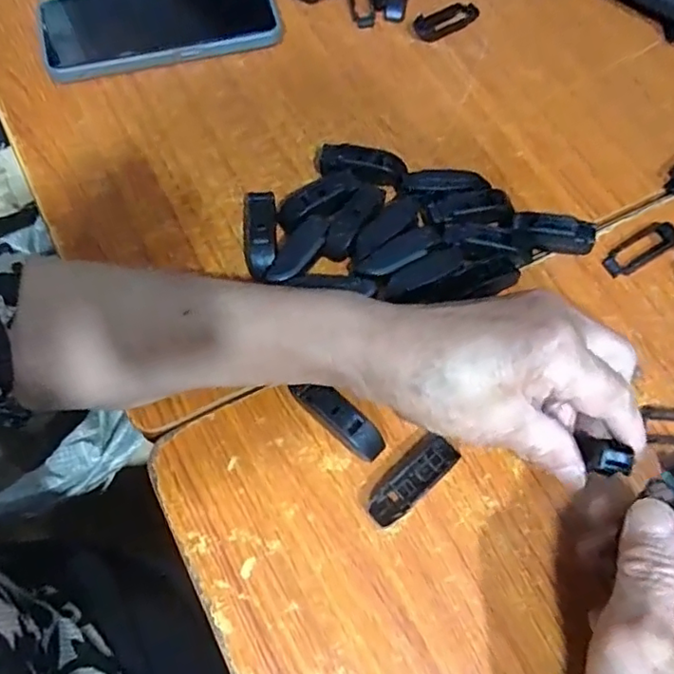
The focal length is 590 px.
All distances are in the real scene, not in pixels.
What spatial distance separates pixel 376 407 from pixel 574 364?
115 mm

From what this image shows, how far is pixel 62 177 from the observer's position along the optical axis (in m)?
0.39

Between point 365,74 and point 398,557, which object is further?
point 365,74

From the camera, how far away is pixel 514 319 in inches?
9.91

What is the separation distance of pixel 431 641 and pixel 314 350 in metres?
0.15

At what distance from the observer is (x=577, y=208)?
0.39m

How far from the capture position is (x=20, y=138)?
0.40 m

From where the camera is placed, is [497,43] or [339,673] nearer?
[339,673]

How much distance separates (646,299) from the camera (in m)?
0.36

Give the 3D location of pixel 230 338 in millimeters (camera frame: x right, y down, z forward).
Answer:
(-49, 1, 272)

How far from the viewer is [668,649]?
0.20 metres

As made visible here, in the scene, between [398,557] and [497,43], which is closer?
[398,557]

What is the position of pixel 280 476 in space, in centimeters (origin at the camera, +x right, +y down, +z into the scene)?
(-2.9, 7.3, 30.6)

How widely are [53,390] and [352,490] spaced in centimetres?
15.6

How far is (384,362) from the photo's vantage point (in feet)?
0.86

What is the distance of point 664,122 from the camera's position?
42.2cm

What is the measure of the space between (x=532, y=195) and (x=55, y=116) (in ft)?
1.07

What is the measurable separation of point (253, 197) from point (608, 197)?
0.23m

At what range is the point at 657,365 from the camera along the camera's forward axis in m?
0.34

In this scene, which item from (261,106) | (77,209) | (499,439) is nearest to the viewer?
(499,439)

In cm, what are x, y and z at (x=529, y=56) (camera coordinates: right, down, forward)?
(14.4, -20.9, 44.6)

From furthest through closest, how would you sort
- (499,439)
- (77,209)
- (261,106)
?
(261,106) > (77,209) > (499,439)

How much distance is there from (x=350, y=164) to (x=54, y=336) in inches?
7.99
